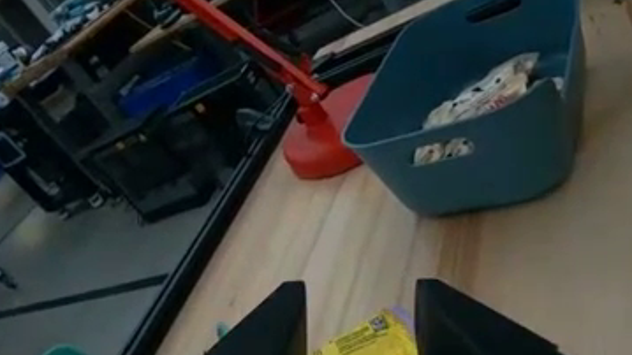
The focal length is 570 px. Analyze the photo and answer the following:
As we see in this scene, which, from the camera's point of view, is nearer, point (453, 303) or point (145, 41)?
point (453, 303)

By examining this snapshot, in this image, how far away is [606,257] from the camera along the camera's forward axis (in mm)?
302

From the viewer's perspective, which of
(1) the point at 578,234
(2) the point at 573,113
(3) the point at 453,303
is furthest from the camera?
(2) the point at 573,113

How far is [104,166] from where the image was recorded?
10.038 feet

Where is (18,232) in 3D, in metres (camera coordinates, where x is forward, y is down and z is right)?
(4.568, 0.454, -2.440)

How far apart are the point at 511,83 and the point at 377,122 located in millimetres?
100

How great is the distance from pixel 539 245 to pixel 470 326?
0.906 ft

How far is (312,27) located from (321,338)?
3511mm

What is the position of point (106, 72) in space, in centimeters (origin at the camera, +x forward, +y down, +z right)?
(365.7, -67.1, -134.9)

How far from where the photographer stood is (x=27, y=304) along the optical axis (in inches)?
126.18

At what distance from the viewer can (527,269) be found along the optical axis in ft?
1.068

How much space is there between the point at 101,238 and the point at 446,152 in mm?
3369

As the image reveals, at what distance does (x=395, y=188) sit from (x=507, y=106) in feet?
0.344

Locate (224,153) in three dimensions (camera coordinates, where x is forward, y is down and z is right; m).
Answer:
(2.711, -0.111, -0.437)

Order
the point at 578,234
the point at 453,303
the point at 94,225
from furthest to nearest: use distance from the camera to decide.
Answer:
the point at 94,225
the point at 578,234
the point at 453,303

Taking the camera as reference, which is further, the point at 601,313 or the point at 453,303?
the point at 601,313

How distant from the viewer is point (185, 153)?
2.865 metres

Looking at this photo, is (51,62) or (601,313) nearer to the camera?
(601,313)

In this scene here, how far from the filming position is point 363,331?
0.340 meters

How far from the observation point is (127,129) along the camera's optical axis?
2.893m

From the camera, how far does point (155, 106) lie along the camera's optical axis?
10.724 feet

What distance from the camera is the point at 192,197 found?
293.5 cm

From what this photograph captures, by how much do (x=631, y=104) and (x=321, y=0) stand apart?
306.0 cm
